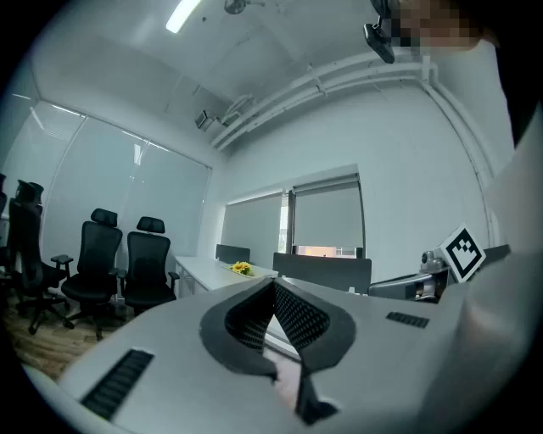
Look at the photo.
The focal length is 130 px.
Locate the flowers with one point. It may not be in the frame, in which case answer "NOT_FOUND". Answer: x=243, y=267
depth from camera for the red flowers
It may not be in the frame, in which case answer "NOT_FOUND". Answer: NOT_FOUND
